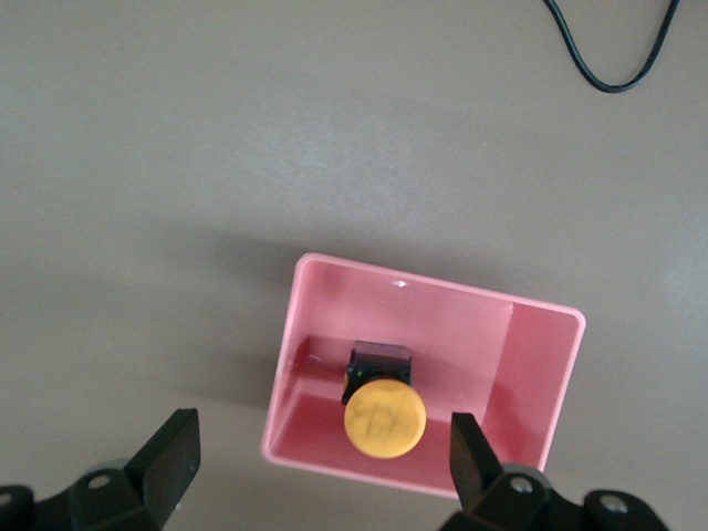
Q: Looking at this photo, what's the depth of the surface at (x=330, y=227)? (Unit: millimeters) Digits only.
A: 271
Q: Looking at this photo, what's the depth of the yellow button located at (x=383, y=420)? (Unit: millimeters) Digits only.
A: 201
Q: Looking at this photo, what's the depth of the pink tray located at (x=530, y=376)? (Unit: millimeters) Digits only.
A: 243
Q: Looking at this photo, what's the depth of the surface at (x=219, y=23)? (Unit: millimeters) Digits only.
A: 256
Q: Looking at this photo, what's the depth of the surface at (x=252, y=231)? (Unit: millimeters) Digits only.
A: 271
Q: Looking at this photo, what's the depth of the surface at (x=510, y=254)? (Unit: millimeters) Digits only.
A: 275
